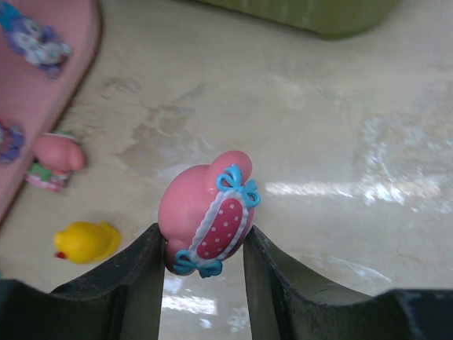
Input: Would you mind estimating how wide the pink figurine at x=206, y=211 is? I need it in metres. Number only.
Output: 0.039
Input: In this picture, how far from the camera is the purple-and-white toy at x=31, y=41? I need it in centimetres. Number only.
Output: 28.6
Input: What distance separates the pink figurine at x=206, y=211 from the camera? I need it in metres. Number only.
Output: 0.114
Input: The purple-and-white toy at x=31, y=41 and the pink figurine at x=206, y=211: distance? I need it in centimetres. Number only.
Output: 28.0
